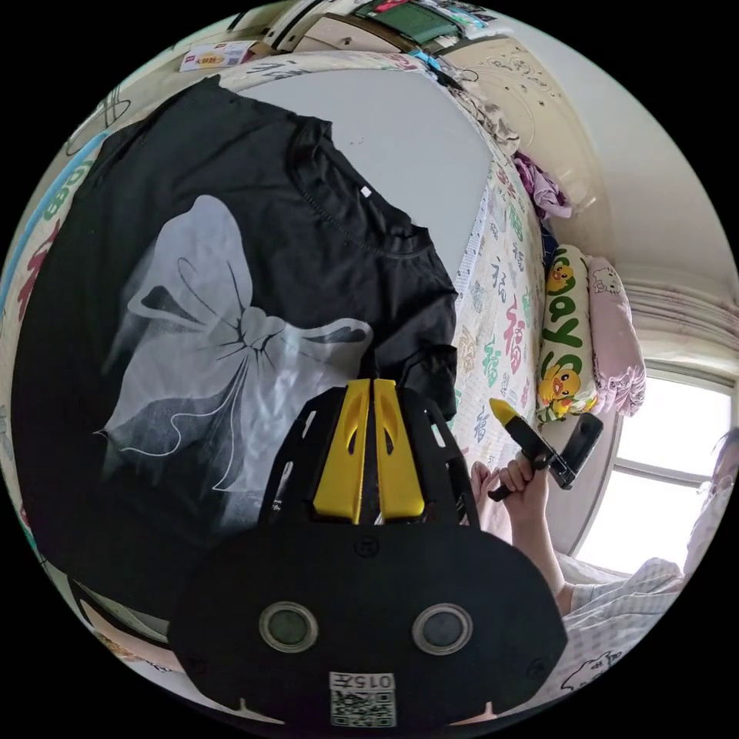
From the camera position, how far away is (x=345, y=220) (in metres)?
0.214

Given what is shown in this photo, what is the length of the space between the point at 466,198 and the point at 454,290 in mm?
294

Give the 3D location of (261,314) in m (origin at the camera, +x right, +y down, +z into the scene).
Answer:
(-0.102, -0.057, 0.181)

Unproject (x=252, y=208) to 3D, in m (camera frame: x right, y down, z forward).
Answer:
(-0.117, -0.165, 0.154)

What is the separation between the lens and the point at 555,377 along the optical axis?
0.831 m

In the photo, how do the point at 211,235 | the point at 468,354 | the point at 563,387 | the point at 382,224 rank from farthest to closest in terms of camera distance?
the point at 563,387
the point at 468,354
the point at 382,224
the point at 211,235

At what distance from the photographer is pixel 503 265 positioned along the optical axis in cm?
54.3

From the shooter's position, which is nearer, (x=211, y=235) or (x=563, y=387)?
(x=211, y=235)

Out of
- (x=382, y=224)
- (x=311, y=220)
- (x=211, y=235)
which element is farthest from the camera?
(x=382, y=224)

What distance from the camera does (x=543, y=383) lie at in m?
0.916

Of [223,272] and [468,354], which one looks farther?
[468,354]

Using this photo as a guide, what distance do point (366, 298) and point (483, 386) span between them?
15.49 inches

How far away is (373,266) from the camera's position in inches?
9.68

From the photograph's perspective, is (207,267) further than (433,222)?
No

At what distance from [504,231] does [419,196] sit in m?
0.505

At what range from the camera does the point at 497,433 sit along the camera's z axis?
0.610 m

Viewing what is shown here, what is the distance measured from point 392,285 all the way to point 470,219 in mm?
350

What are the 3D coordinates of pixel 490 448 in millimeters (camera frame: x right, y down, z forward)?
(371, 224, 590)

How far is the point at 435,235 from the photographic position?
32.1 centimetres

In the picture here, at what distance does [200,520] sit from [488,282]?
2.267 feet

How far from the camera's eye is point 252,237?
0.162 metres

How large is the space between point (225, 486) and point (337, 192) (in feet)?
1.134

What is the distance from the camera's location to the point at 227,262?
154 millimetres
